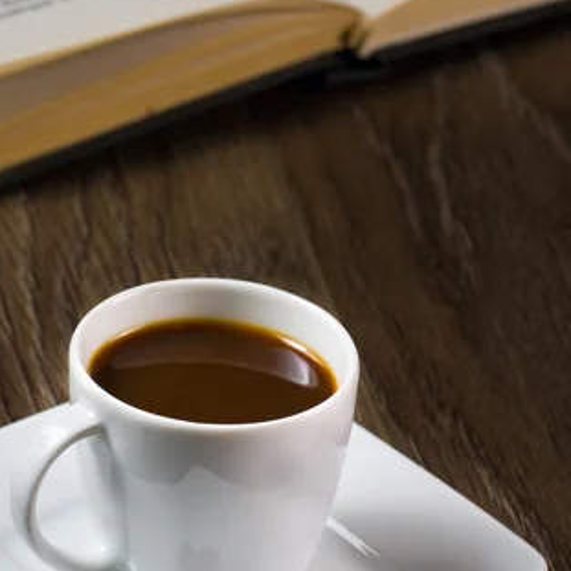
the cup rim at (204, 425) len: 62 millimeters
